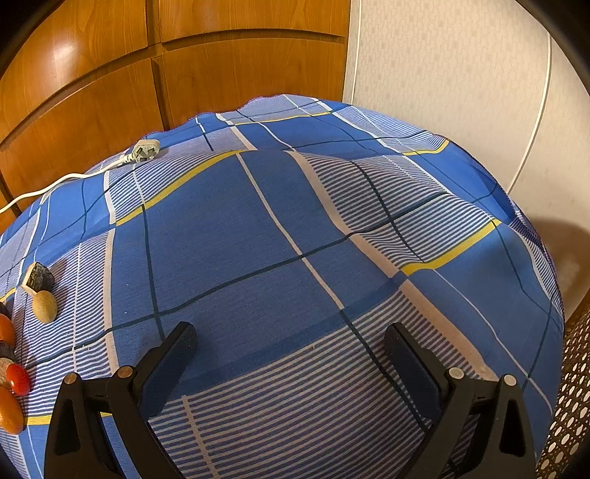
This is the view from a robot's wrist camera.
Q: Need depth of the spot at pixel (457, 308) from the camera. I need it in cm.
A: Roughly 9.8 cm from the viewpoint.
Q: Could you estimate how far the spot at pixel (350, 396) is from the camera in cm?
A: Close to 9.0 cm.
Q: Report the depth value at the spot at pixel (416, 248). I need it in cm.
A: I'd say 15.0 cm.
